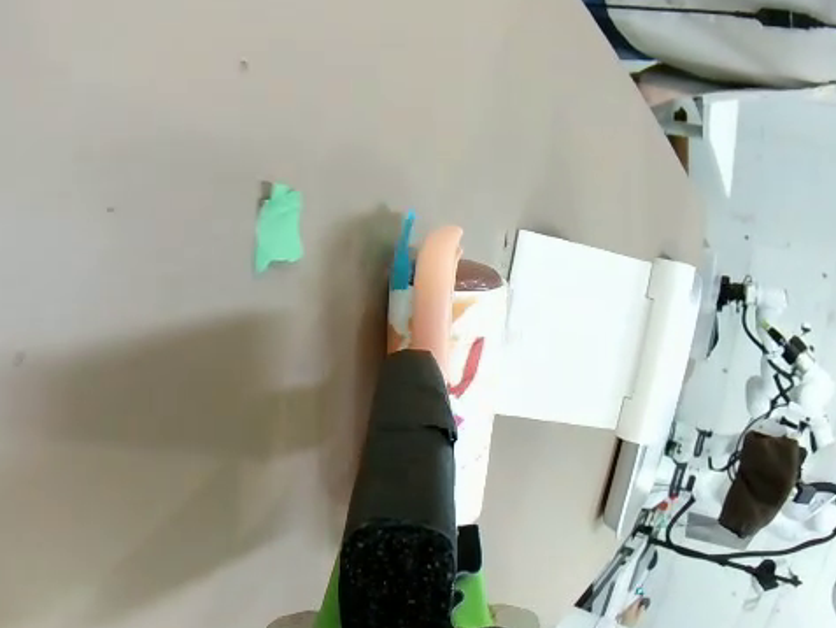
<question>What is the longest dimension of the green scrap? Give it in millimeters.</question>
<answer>25mm</answer>
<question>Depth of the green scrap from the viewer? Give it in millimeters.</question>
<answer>189mm</answer>
